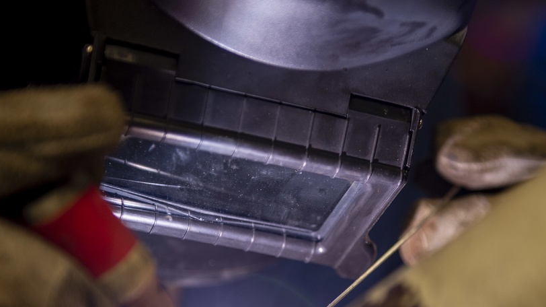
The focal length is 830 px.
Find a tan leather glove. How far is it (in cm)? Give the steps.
Pixel: (477, 171)
Opposite edges: (401, 257), (524, 125)
Apparent size = √((524 − 401)² + (257 − 125)²) = 180 px
Actual size ≈ 11.8 cm
Depth = focal length × actual size ÷ apparent size = 830 × 11.8 ÷ 180 = 54.4 cm
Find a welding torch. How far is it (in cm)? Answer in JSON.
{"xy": [128, 283], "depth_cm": 37.4}
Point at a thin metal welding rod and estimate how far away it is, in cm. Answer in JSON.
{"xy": [342, 295], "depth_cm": 44.9}
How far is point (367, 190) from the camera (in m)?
0.502
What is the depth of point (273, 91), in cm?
47.5
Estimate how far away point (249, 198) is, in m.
0.520
